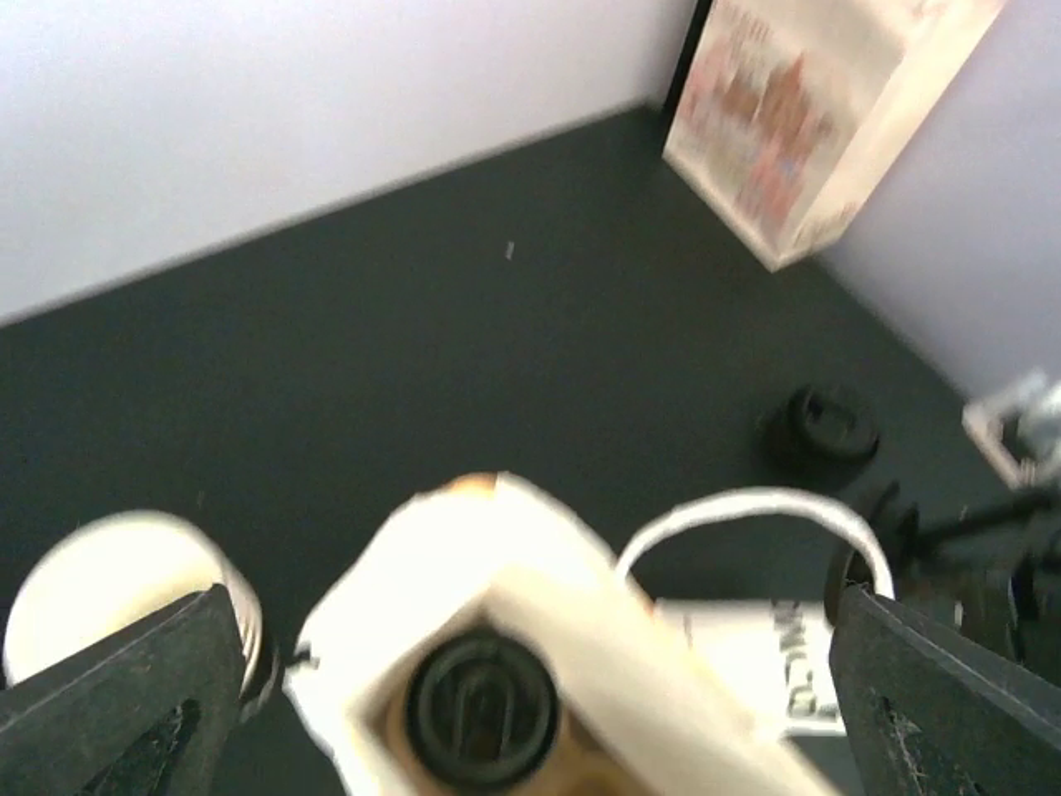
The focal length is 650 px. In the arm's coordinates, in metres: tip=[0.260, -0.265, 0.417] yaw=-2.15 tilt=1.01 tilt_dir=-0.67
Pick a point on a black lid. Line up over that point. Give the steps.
Black lid: pixel (484, 703)
Spot straight below the gripper: (460, 752)
Offset right in the image: about 0.012 m
Offset up in the image: about 0.023 m
Image right, in the arm's axes = (cos(yaw), sin(yaw)) = (cos(-2.15), sin(-2.15)) = (-0.547, -0.837)
Image up, in the arm's axes = (-sin(yaw), cos(yaw)) = (0.837, -0.547)
Move = offset right * image right + offset up * image up = 0.012 * (-0.547, -0.837) + 0.023 * (0.837, -0.547) = (0.013, -0.023) m
New position = tip + move = (0.260, -0.265) + (0.013, -0.023) = (0.273, -0.288) m
Length of the move = sqrt(0.013^2 + (-0.023)^2) = 0.026 m
Already lined up (within 0.02 m)? 0.026 >= 0.02, so no
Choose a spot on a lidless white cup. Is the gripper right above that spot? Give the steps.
Lidless white cup: pixel (130, 563)
Spot straight below the gripper: (460, 752)
Offset right in the image: about -0.168 m
Offset up in the image: about 0.076 m
Image right, in the arm's axes = (cos(yaw), sin(yaw)) = (cos(-2.15), sin(-2.15)) = (-0.547, -0.837)
Image up, in the arm's axes = (-sin(yaw), cos(yaw)) = (0.837, -0.547)
Move = offset right * image right + offset up * image up = -0.168 * (-0.547, -0.837) + 0.076 * (0.837, -0.547) = (0.156, 0.099) m
New position = tip + move = (0.260, -0.265) + (0.156, 0.099) = (0.416, -0.166) m
Length of the move = sqrt(0.156^2 + 0.099^2) = 0.185 m
Lined up (within 0.02 m)? 0.185 >= 0.02, so no
